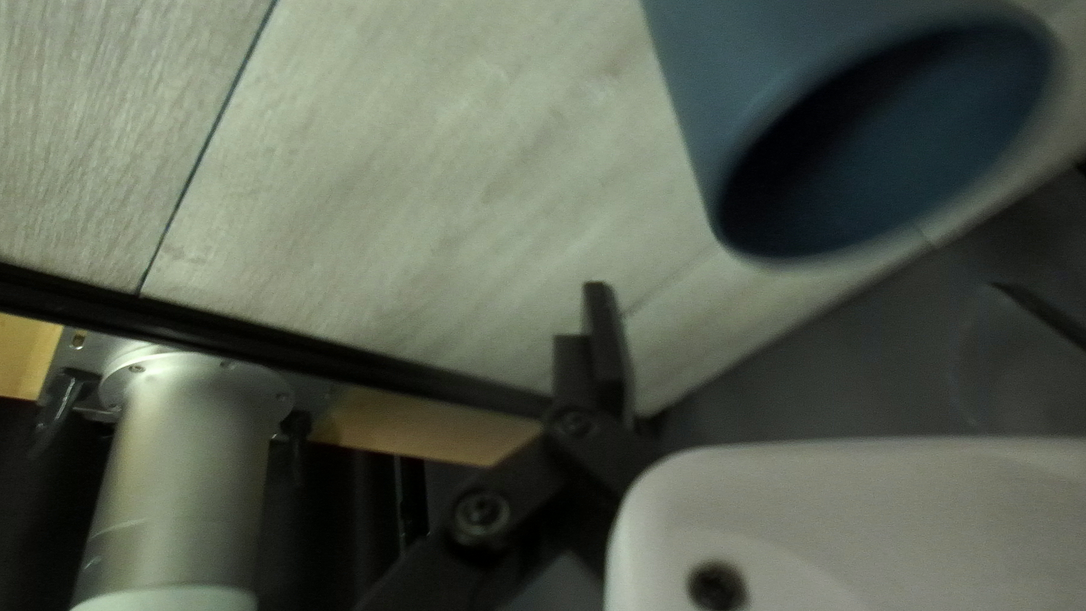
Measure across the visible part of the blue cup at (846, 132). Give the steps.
Actual span ≈ 9.0 cm
Endpoints: (682, 132), (1030, 132)
Apparent span = 1030 - 682 = 348 px
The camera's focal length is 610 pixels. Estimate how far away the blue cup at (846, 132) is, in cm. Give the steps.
Depth = focal length × actual span / apparent span = 610 × 9.0 / 348 = 15.8 cm
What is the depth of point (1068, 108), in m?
0.366
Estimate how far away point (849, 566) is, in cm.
6.8
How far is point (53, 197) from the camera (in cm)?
30.2
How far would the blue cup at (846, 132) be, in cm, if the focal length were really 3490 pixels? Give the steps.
Depth = focal length × actual span / apparent span = 3490 × 9.0 / 348 = 90.3 cm
